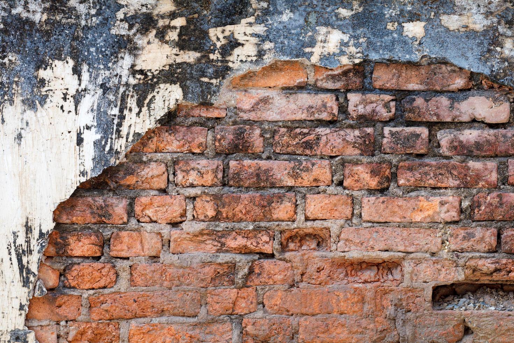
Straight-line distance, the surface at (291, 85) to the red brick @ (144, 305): 0.54 metres.
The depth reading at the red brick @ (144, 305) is 1.13 metres.
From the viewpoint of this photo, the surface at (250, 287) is 1.13 metres away.
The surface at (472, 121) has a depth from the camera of 1.12 metres.
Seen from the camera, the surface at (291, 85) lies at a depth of 1.12 metres.
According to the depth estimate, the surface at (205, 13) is 1.09 metres from the camera.
